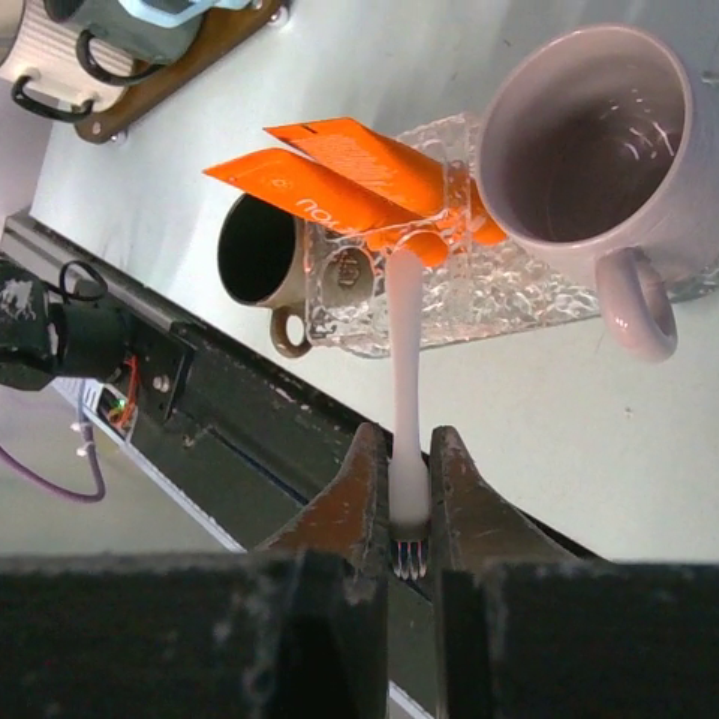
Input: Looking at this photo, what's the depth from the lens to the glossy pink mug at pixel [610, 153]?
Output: 32.1 cm.
